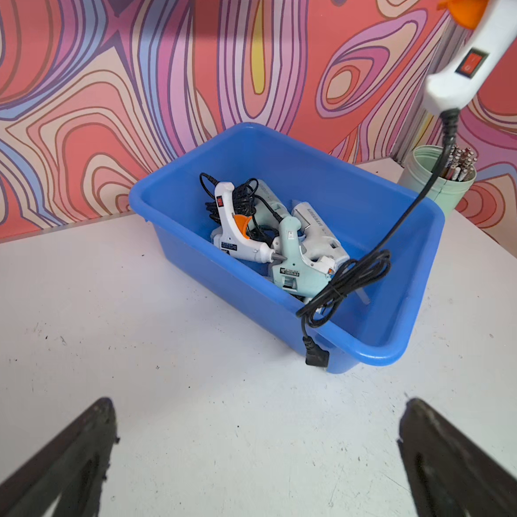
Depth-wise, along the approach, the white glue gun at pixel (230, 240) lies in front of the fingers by 35 cm.
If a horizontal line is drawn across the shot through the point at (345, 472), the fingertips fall above it.
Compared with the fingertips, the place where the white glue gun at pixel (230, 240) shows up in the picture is higher.
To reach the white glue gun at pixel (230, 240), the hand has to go left.
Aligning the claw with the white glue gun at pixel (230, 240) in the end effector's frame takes 4 cm to the left and 11 cm down.
